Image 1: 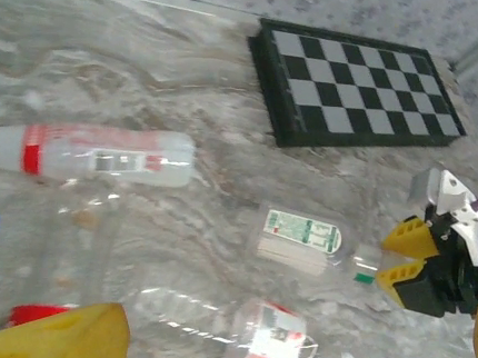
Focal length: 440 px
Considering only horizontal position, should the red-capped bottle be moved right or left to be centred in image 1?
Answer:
right
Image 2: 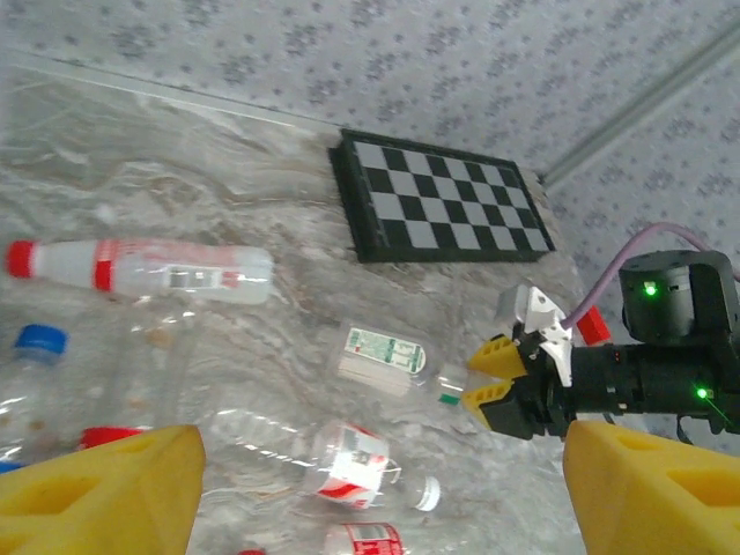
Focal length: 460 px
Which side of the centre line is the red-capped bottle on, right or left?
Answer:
left
